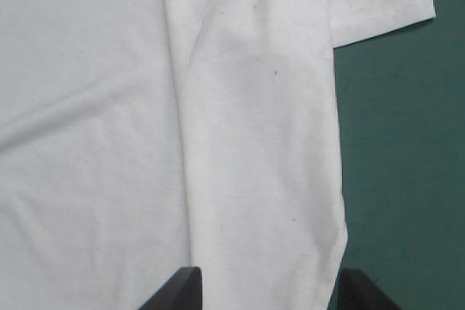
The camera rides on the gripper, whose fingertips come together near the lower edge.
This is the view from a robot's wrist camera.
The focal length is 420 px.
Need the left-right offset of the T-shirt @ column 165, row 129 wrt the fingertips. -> 7.8cm to the left to line up with the T-shirt @ column 165, row 129.
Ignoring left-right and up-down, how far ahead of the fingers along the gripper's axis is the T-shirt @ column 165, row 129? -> Approx. 21.7cm.
